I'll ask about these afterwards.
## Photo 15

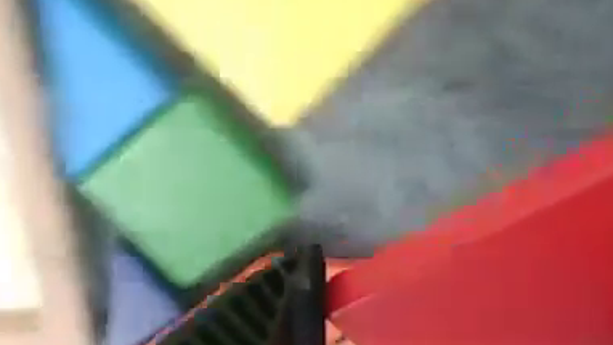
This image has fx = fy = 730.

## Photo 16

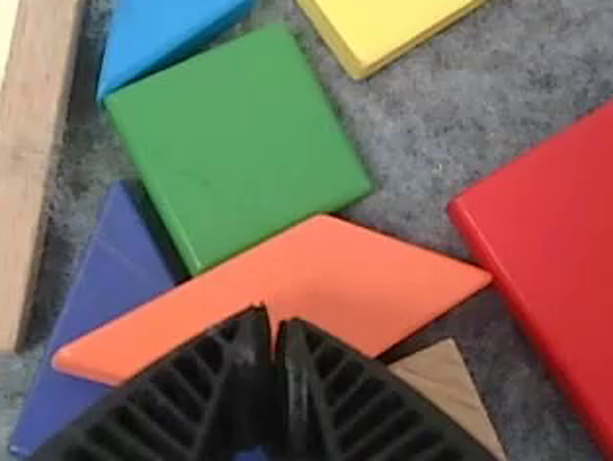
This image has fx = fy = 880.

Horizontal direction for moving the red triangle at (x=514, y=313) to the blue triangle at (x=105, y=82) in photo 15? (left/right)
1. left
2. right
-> 1
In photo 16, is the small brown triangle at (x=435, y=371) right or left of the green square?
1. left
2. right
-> 2
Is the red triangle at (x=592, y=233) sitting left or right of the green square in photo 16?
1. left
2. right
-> 2
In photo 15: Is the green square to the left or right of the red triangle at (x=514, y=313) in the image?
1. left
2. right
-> 1
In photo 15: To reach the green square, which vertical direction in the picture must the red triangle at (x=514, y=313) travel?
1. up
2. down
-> 1
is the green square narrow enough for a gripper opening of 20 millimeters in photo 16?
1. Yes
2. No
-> 2
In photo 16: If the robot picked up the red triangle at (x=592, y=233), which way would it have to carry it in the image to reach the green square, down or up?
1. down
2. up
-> 2
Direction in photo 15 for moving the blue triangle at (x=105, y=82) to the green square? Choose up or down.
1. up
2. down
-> 2
